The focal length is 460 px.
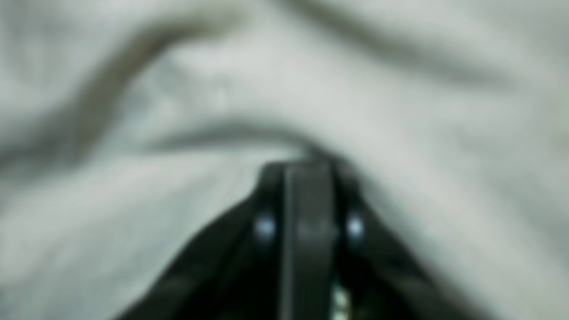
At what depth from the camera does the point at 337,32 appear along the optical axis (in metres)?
0.115

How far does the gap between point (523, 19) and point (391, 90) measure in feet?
0.123

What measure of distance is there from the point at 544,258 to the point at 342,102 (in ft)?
0.220

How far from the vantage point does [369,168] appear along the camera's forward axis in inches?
4.52

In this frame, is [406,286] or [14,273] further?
[14,273]

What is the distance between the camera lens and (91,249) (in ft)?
0.360

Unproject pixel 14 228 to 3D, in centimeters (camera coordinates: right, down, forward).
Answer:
(-6.3, 1.6, 10.9)

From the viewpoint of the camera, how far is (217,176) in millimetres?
113

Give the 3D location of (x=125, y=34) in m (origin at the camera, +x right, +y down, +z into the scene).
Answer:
(-0.036, -0.028, 0.111)

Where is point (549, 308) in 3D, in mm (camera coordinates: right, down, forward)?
(71, 39, 118)

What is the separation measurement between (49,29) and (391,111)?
0.082m

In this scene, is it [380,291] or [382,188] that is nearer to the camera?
[380,291]

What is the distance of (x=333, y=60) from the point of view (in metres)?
0.115

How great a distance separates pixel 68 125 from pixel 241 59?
0.043 meters

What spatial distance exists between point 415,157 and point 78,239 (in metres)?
0.084

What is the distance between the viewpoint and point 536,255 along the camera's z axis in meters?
0.118

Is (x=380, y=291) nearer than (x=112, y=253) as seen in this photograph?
Yes

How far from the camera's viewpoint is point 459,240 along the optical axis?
0.116 meters

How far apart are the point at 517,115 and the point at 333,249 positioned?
0.203 ft

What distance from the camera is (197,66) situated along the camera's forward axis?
0.369 ft

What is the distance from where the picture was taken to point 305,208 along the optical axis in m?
0.095
